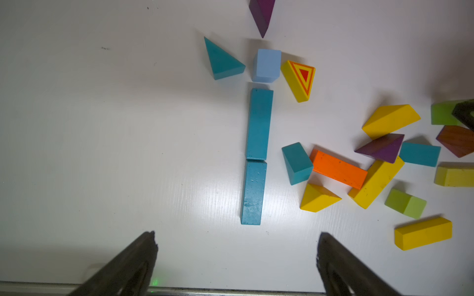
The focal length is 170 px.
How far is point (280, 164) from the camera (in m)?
0.251
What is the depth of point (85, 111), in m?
0.217
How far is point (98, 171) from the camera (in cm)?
22.8
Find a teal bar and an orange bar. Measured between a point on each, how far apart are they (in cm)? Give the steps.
Teal bar: pixel (260, 96), depth ≈ 22.0 cm
Orange bar: pixel (329, 167), depth ≈ 24.3 cm
Gap in the image plane ≈ 13.9 cm
Depth gap = 24.3 − 22.0 = 2.3 cm
Total distance = √(gap in the image plane² + depth gap²) = √(13.9² + 2.3²) = 14.1 cm
